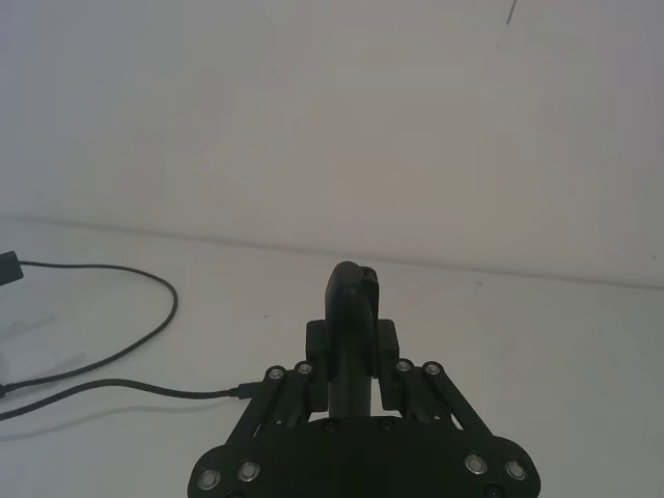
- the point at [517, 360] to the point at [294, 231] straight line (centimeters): 35.4
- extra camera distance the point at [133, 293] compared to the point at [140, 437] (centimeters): 18.2
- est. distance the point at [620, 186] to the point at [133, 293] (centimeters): 62.4
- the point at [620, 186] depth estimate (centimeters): 50.6
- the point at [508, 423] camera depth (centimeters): 34.6
